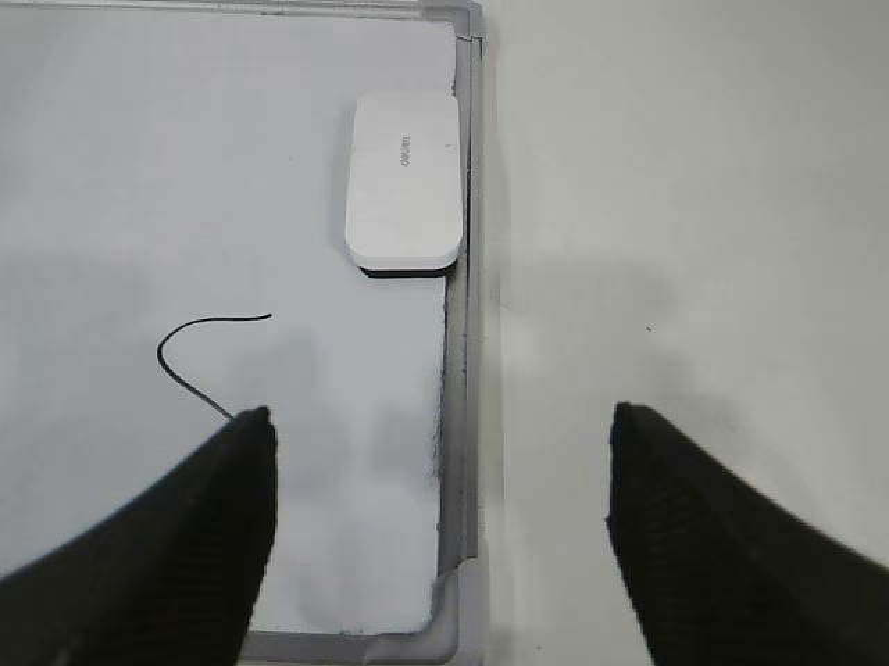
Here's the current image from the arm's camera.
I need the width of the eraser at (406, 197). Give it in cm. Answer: The eraser at (406, 197): about 6.1 centimetres.
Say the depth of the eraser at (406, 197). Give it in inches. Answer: The eraser at (406, 197) sits about 14.1 inches away.
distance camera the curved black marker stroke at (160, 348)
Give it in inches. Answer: Depth: 13.2 inches.
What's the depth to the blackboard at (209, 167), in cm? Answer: Roughly 41.0 centimetres from the viewpoint.
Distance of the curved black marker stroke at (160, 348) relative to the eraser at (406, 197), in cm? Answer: I get 14.4 centimetres.
